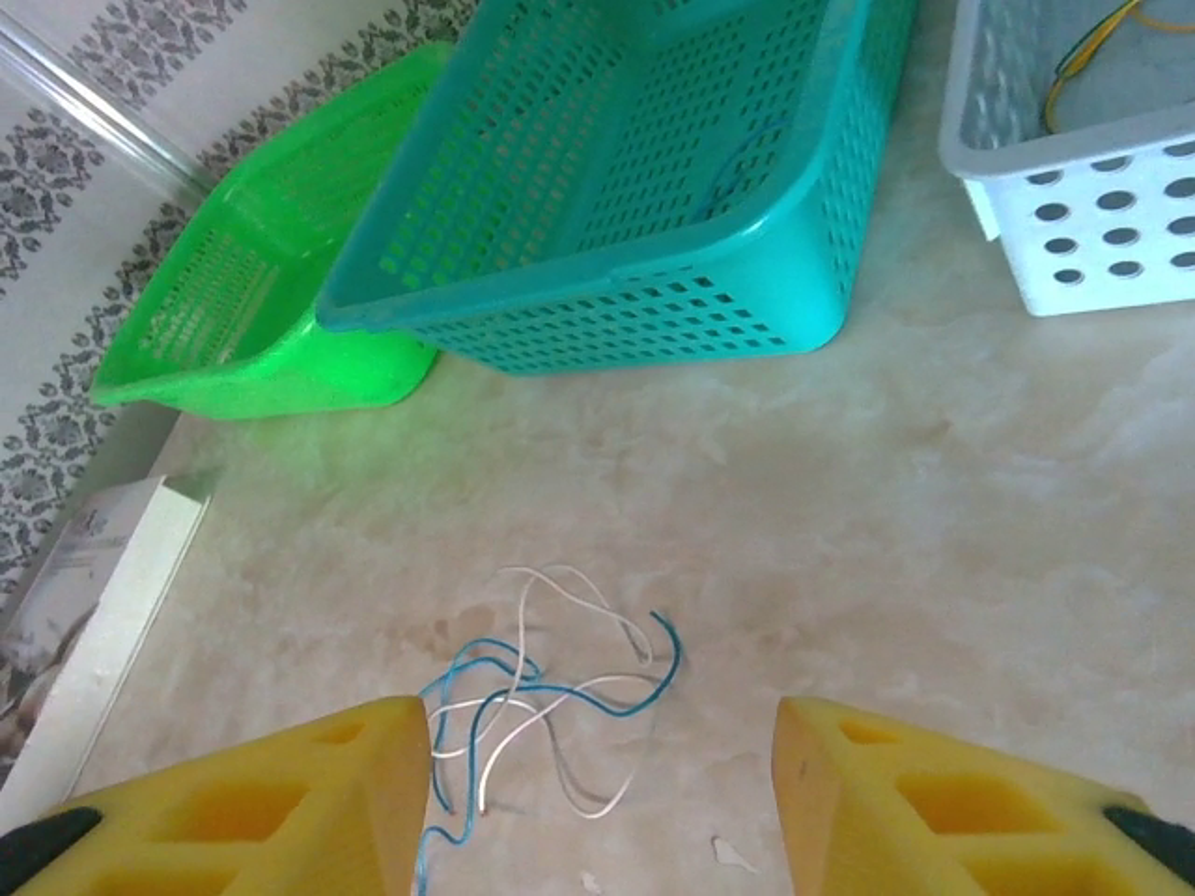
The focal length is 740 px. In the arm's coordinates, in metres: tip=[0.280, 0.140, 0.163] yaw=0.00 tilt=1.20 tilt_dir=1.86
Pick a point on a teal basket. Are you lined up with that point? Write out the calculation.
Teal basket: at (628, 182)
Where the gripper would land, going straight down: (939, 872)
Offset right in the image ≈ -0.073 m
Offset up in the image ≈ 0.366 m
Image right, in the arm's axes = (cos(yaw), sin(yaw)) = (cos(0.00), sin(0.00)) = (1.000, 0.000)
Image up, in the arm's axes = (-sin(yaw), cos(yaw)) = (0.000, 1.000)
Move = offset right × image right + offset up × image up = -0.073 × (1.000, 0.000) + 0.366 × (0.000, 1.000) = (-0.073, 0.366) m
Target = tip + move = (0.280, 0.140) + (-0.073, 0.366) = (0.207, 0.506) m
Length of the move = √((-0.073)² + 0.366²) = 0.373 m
Lined up (within 0.02 m)? 0.373 ≥ 0.02, so no
